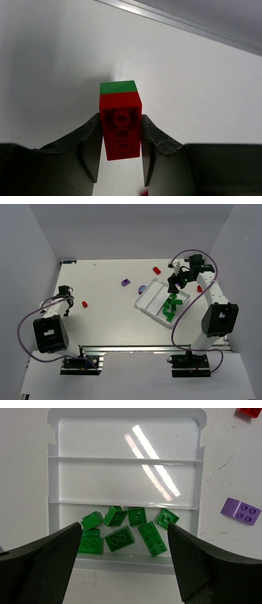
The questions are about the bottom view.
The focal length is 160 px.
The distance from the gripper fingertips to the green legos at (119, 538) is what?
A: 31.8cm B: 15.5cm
B
